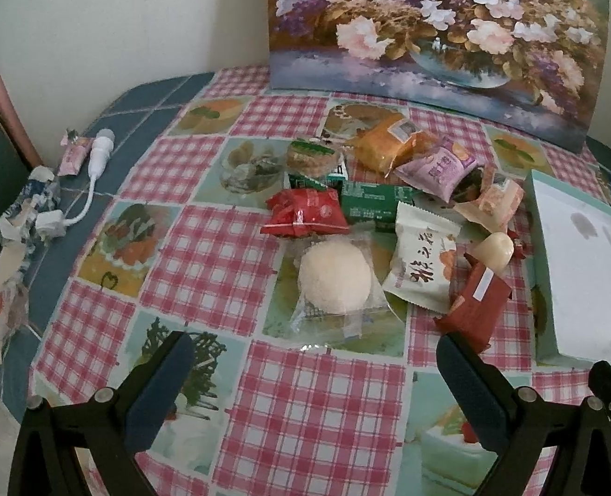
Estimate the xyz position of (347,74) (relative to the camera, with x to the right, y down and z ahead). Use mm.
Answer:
(65, -276, 389)

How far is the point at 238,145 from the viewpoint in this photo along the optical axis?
1.151 ft

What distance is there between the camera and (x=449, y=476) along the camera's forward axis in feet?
0.45

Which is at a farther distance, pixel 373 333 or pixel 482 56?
pixel 482 56

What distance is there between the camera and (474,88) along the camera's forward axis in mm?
339

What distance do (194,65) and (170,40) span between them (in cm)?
9.6

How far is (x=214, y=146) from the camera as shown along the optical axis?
0.35 meters

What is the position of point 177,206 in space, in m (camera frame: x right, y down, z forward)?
(-0.145, -0.048, 0.300)

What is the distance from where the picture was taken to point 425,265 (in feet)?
0.70

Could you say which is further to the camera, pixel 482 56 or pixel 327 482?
pixel 482 56

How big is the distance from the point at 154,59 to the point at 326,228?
64.9cm

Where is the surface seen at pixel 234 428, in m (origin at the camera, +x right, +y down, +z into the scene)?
(-0.053, 0.132, 0.175)

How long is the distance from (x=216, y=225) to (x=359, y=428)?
0.744 ft

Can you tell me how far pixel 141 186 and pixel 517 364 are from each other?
463 mm

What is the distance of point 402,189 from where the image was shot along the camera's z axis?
25.7 centimetres

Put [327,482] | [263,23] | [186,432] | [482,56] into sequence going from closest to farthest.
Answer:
1. [327,482]
2. [186,432]
3. [482,56]
4. [263,23]

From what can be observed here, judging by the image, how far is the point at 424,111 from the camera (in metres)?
0.37

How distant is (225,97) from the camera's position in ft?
1.43

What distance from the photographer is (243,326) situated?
22.2 cm

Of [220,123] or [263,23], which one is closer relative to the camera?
[220,123]

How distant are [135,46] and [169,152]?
443 millimetres

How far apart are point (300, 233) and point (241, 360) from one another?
11.0 cm

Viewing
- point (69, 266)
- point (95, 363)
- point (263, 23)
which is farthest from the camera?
point (263, 23)
